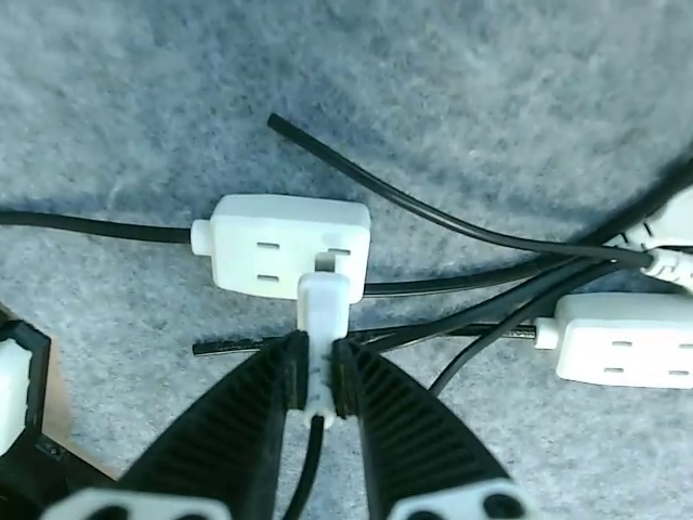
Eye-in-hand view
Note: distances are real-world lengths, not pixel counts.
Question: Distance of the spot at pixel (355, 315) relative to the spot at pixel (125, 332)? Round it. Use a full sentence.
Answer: The straight-line distance between the spot at pixel (125, 332) and the spot at pixel (355, 315) is 9 cm.

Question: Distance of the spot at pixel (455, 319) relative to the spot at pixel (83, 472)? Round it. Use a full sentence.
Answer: The straight-line distance between the spot at pixel (83, 472) and the spot at pixel (455, 319) is 19 cm.

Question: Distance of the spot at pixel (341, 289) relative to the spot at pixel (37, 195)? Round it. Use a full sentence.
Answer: The straight-line distance between the spot at pixel (37, 195) and the spot at pixel (341, 289) is 11 cm.

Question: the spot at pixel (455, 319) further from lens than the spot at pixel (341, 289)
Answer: Yep.

